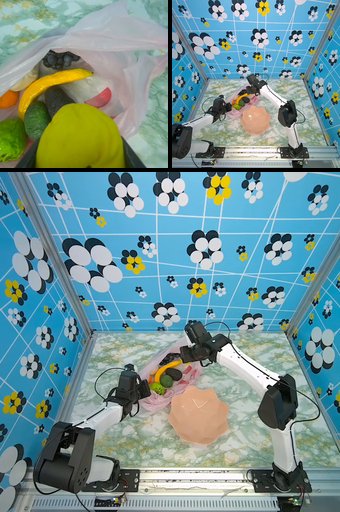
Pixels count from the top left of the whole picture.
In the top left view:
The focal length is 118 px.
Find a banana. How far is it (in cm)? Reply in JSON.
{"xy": [51, 84], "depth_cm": 25.7}
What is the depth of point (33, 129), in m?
0.224
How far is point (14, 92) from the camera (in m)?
0.270
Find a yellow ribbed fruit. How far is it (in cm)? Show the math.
Position in the image: (80, 137)
Endpoints: (39, 144), (122, 144)
Apparent span = 122 - 39 = 83 px
True span: about 5.4 cm
Distance = focal length * true span / apparent span = 118 * 5.4 / 83 = 7.7 cm
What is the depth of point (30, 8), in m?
0.323
